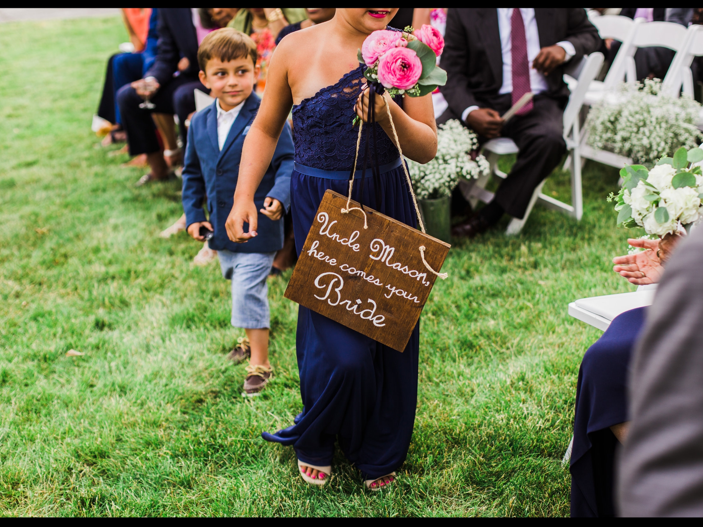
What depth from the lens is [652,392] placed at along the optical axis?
788 millimetres

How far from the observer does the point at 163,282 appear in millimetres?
4145

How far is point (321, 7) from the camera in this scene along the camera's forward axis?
3.72 m

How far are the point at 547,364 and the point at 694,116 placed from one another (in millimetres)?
3180

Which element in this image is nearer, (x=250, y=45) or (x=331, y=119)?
(x=331, y=119)

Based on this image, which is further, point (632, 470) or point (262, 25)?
point (262, 25)

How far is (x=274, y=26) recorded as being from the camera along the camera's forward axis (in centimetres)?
472

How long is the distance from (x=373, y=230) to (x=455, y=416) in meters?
1.18

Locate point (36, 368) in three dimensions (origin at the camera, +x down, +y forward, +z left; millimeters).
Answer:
(580, 3187, 1741)

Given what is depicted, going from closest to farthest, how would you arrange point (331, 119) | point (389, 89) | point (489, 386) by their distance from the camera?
point (389, 89)
point (331, 119)
point (489, 386)

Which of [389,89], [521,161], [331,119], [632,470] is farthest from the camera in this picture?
[521,161]

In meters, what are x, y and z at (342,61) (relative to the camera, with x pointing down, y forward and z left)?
(-0.65, 1.83, 0.03)

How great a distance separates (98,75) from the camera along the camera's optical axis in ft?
37.9

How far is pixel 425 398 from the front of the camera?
2761 mm

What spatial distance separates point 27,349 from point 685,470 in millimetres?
3503

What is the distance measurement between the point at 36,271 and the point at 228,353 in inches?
83.5

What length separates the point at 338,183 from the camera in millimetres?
1944

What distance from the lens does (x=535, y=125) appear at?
4.40m

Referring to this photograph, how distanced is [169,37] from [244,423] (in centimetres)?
439

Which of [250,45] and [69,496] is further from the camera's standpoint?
[250,45]

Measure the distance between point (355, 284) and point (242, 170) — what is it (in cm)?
63

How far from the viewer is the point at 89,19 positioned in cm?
1600

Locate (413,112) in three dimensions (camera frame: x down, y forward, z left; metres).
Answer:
(-0.49, 1.87, -0.20)
